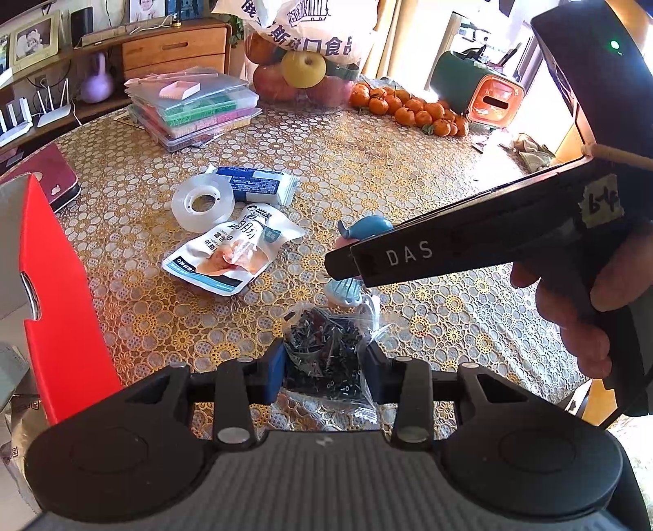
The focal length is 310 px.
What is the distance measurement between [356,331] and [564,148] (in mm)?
966

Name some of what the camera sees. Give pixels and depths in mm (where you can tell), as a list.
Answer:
- open red box (53, 286)
- patterned tablecloth (367, 163): 375 mm

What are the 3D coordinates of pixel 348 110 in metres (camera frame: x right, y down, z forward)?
(0.042, -0.277, 0.475)

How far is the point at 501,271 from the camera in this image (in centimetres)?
30.3

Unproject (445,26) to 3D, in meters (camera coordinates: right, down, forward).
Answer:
(0.667, -1.343, 1.166)

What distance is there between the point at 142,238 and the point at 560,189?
11.47 inches

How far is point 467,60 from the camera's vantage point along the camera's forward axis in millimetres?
498

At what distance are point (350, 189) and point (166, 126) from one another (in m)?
0.237

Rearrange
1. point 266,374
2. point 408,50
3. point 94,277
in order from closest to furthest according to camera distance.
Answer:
1. point 266,374
2. point 94,277
3. point 408,50

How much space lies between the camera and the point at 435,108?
47.4cm

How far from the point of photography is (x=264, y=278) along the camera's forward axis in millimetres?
242

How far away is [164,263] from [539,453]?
0.243m

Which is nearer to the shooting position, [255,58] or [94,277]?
[94,277]

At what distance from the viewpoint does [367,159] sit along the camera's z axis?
0.382m

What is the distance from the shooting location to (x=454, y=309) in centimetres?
25.8

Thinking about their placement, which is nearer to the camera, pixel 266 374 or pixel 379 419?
pixel 266 374

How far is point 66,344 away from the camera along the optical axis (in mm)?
105

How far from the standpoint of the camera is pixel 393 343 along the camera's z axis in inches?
8.96
